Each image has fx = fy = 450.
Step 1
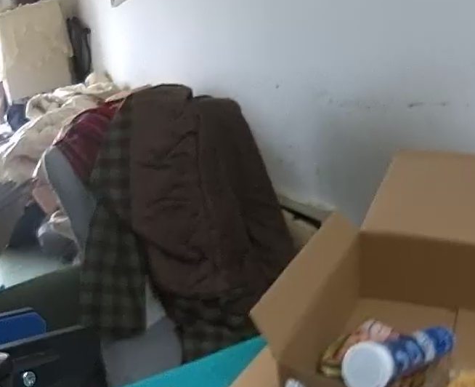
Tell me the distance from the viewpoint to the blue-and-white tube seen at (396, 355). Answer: 261 millimeters
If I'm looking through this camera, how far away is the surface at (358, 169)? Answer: 920 millimeters
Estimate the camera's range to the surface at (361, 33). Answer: 811 millimeters
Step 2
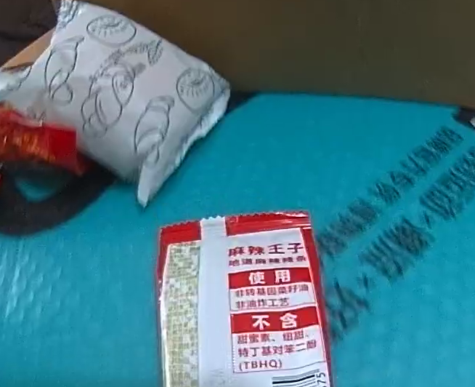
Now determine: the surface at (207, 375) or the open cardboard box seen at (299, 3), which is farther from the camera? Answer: The open cardboard box seen at (299, 3)
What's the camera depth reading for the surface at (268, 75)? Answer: 229 millimeters
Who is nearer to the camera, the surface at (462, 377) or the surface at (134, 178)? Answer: The surface at (462, 377)
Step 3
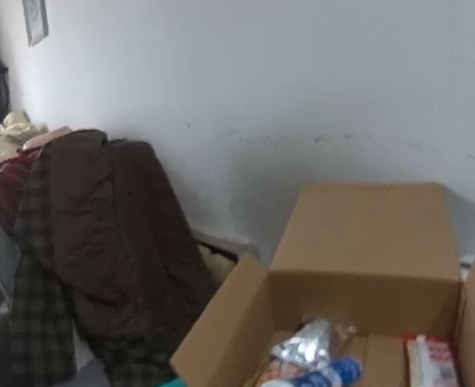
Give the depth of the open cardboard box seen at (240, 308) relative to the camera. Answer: 438 millimeters
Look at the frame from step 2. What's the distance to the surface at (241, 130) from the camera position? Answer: 218 millimeters
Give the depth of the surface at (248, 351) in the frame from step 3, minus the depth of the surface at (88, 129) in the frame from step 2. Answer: 267 millimeters
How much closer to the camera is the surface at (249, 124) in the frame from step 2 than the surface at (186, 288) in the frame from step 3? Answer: 782 millimeters
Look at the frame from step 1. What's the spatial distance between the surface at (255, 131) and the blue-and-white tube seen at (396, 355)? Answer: 1030 millimeters
